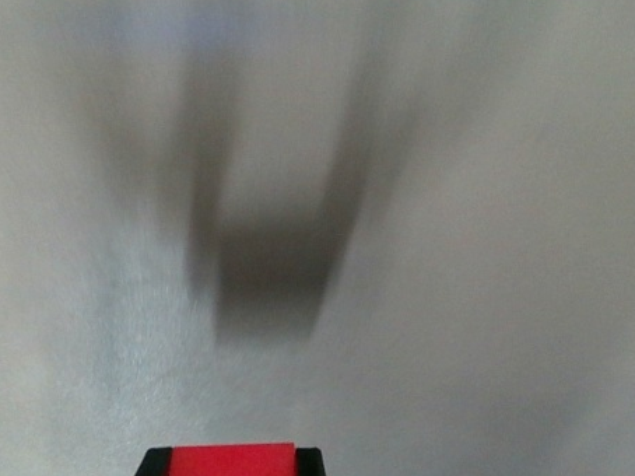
The camera sees pixel [347, 95] at a depth of 16.3 centimetres.
Along the camera's viewing axis, pixel [353, 171] is 17.4 centimetres out.
In camera coordinates, pixel [423, 9] has a depth of 15.6 centimetres.
From where the picture was taken, pixel [421, 219] is about 18.5 centimetres away.
Of pixel [588, 181] and pixel [632, 326], the one with the larger depth is pixel [632, 326].
In the real scene, pixel [207, 319] and pixel [632, 326] are separated by 16.5 centimetres, point to point.
Judging by eye, pixel [207, 319] is 19.0 centimetres from the camera.
